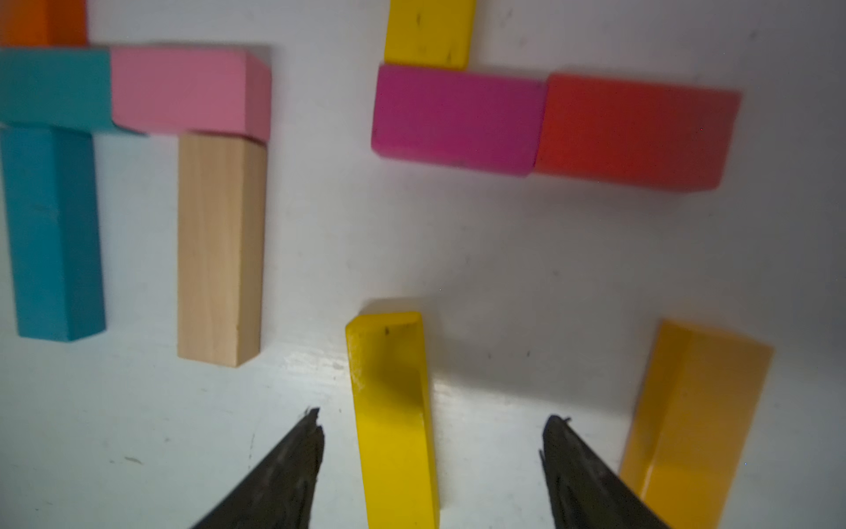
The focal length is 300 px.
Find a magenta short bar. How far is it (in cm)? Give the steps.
Location: (453, 119)
Endpoints: (374, 110), (541, 129)
Size in the image = √((541 − 374)² + (129 − 110)²) = 168 px
True size ≈ 6.0 cm
Depth = focal length × true size / size in the image = 300 × 6.0 / 168 = 10.7 cm
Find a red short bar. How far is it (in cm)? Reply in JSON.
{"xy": [636, 132], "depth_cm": 9.9}
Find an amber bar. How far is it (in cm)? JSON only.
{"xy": [691, 412], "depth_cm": 10.7}
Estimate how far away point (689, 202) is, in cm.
11.2
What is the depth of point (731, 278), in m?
0.113
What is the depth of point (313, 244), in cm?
13.2
